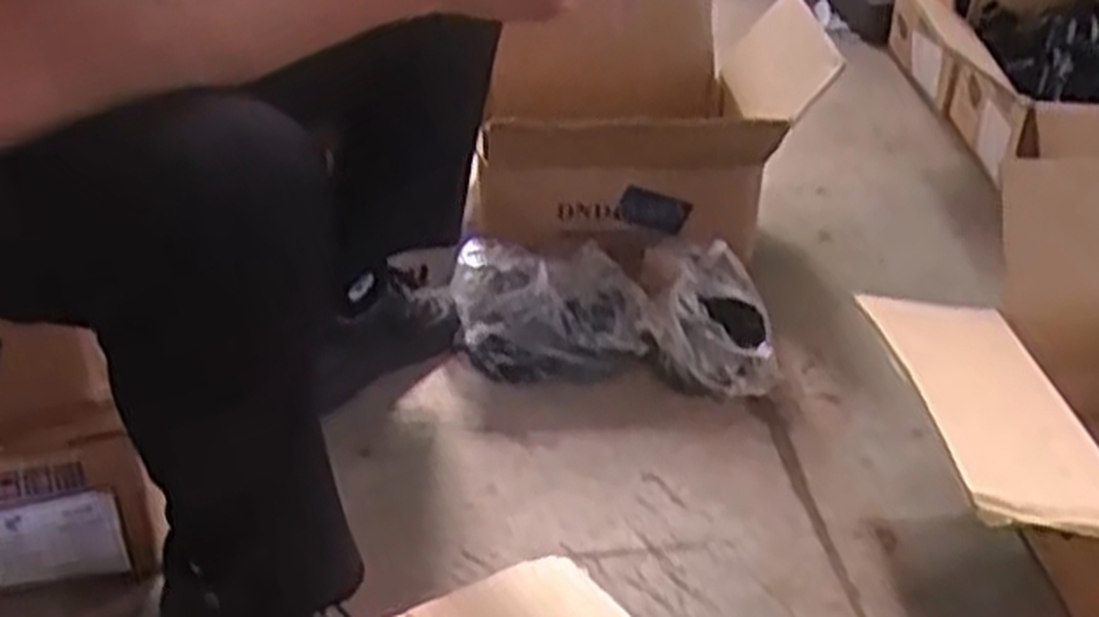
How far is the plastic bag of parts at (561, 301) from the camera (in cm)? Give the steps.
Edge pixels: (453, 300), (647, 300)
Real size ≈ 20.6 cm
Apparent size = 647 − 453 = 194 px
Focal length ≈ 1180 px
Depth = focal length × real size ÷ apparent size = 1180 × 20.6 ÷ 194 = 125.3 cm
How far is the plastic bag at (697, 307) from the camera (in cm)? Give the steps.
Edge pixels: (716, 239), (717, 396)
Real size ≈ 16.5 cm
Apparent size = √((717 − 716)² + (396 − 239)²) = 157 px
Depth = focal length × real size ÷ apparent size = 1180 × 16.5 ÷ 157 = 124.0 cm
